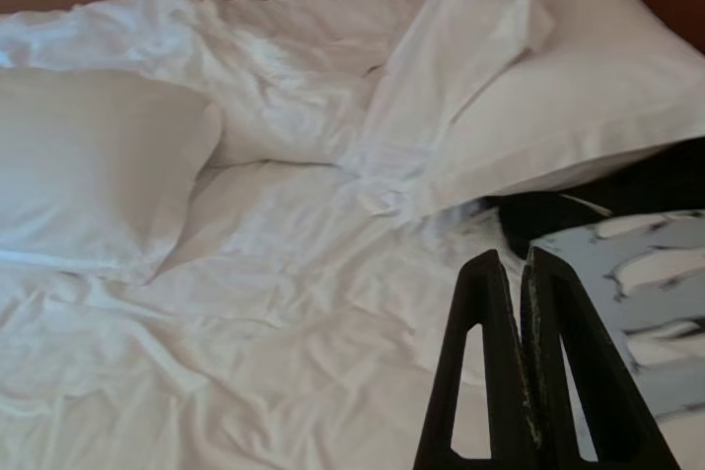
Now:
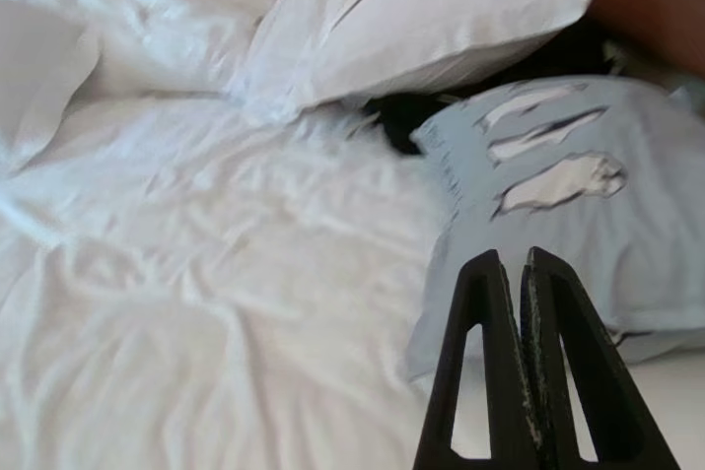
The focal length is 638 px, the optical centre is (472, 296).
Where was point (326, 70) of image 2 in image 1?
[446, 176]
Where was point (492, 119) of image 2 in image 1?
[626, 282]
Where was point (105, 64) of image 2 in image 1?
[226, 136]
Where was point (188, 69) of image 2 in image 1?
[305, 143]
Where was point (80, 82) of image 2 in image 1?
[203, 162]
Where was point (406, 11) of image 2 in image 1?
[531, 111]
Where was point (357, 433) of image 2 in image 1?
out of view
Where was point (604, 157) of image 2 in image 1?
out of view
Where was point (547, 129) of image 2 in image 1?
[692, 329]
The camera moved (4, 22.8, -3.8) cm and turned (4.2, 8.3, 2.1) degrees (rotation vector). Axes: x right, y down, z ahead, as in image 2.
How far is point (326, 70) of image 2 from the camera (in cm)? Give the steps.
In image 1: (446, 176)
Lens distortion: small
With the camera's turn undone = (446, 176) rotated by (-4.2, -8.3, -2.1) degrees = (349, 225)
Shift in y = 225 - 70 = 155 px
Pixels from centre = 225 - 296 = -71 px
Depth = (focal length · move down - pixels from centre · move ahead) / shift = (638 · 22.8 - (-71) · (-3.8)) / 155 = (14546.4 - 269.8) / 155 = 14276.6 / 155 = 92.1 cm
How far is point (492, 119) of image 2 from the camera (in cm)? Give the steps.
In image 1: (626, 282)
Lens distortion: small
With the camera's turn undone = (626, 282) rotated by (-4.2, -8.3, -2.1) degrees = (531, 325)
Shift in y = 325 - 119 = 206 px
Pixels from centre = 325 - 296 = 29 px
Depth = (focal length · move down - pixels from centre · move ahead) / shift = (638 · 22.8 - 29 · (-3.8)) / 206 = (14546.4 - (-110.2)) / 206 = 14656.6 / 206 = 71.1 cm
